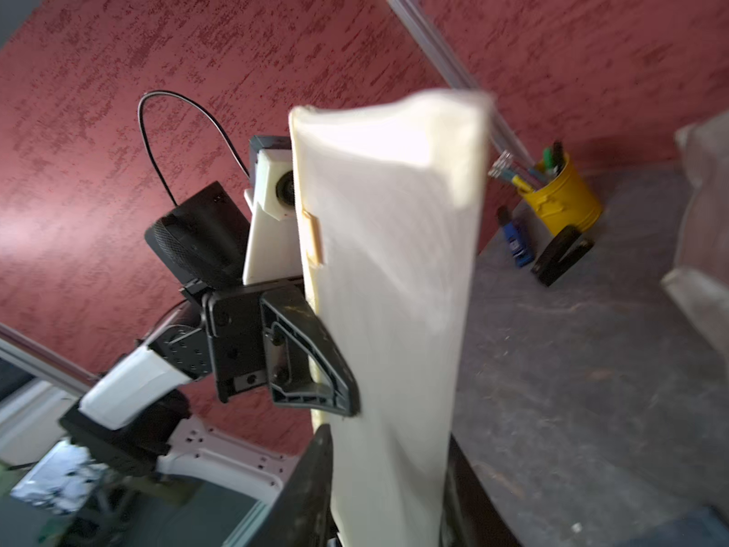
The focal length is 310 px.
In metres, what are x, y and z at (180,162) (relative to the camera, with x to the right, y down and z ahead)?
(-0.379, -0.215, 0.647)

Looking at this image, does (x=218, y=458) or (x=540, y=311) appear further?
(x=540, y=311)

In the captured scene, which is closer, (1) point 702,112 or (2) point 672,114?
(1) point 702,112

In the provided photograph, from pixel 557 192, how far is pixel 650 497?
1.321 ft

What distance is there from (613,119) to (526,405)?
49.0 cm

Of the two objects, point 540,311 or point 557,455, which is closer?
point 557,455

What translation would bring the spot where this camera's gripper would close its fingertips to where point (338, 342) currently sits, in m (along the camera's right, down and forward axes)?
(-0.016, -0.020, 0.045)

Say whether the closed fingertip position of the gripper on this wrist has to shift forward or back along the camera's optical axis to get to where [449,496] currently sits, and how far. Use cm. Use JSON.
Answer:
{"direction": "back", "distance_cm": 2.7}

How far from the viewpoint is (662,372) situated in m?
0.333

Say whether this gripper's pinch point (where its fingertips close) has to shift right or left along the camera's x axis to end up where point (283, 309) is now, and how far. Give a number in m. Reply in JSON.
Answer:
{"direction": "left", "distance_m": 0.047}

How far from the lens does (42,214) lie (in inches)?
24.35

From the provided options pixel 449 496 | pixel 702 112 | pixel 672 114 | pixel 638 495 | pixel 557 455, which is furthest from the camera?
pixel 672 114

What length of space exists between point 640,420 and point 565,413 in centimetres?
7.7

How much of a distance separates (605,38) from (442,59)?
334 mm

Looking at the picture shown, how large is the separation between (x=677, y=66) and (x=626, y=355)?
1.233 ft

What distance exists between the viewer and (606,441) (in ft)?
1.102

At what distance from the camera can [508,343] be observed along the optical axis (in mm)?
524

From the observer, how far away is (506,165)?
55.1cm

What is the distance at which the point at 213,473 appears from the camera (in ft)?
1.372

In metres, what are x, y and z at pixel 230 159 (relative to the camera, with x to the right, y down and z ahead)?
(-0.285, -0.228, 0.665)

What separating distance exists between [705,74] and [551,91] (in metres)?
0.226

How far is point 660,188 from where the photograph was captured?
1.539 feet

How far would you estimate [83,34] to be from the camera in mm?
574

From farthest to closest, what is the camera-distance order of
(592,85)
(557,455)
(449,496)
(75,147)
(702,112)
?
(75,147)
(592,85)
(702,112)
(557,455)
(449,496)

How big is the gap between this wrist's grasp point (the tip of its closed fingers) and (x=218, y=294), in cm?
12.9

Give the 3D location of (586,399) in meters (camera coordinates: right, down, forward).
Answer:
(0.279, 0.147, 0.377)

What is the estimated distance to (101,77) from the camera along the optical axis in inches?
23.32
